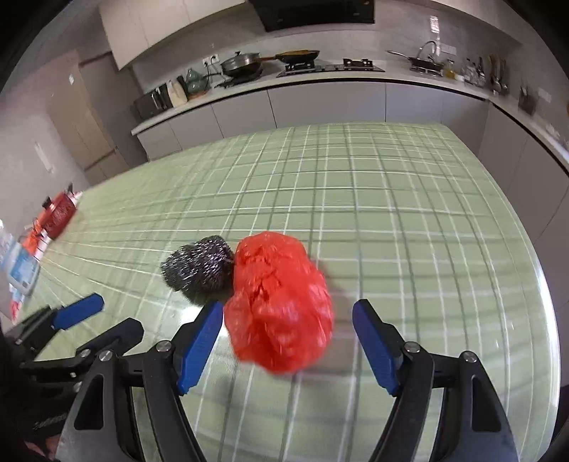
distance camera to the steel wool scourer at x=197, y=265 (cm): 15.9
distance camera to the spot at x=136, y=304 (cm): 19.4
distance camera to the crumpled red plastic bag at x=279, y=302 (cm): 12.1
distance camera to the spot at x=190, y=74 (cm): 135.5
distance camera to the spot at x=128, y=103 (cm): 138.4
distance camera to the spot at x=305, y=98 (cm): 115.6
